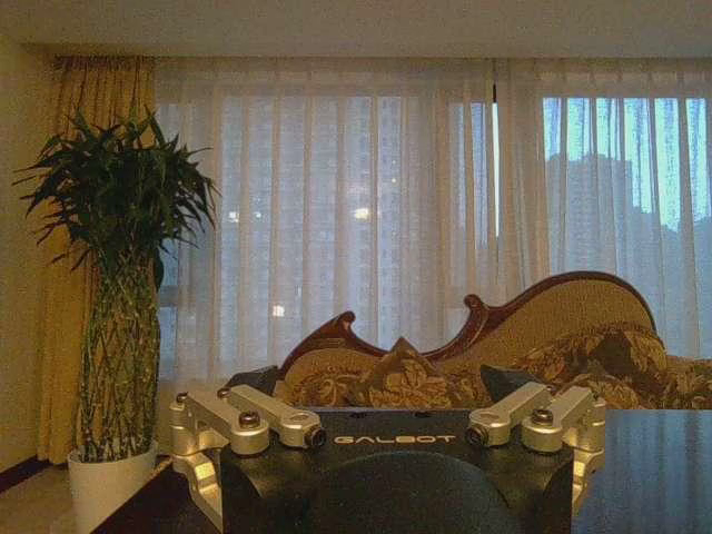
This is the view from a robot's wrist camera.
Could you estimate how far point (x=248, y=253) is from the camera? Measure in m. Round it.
2.5 m.
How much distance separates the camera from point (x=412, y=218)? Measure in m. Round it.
2.5 m.
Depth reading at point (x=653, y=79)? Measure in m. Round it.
2.6 m.
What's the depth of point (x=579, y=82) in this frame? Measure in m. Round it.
2.6 m.
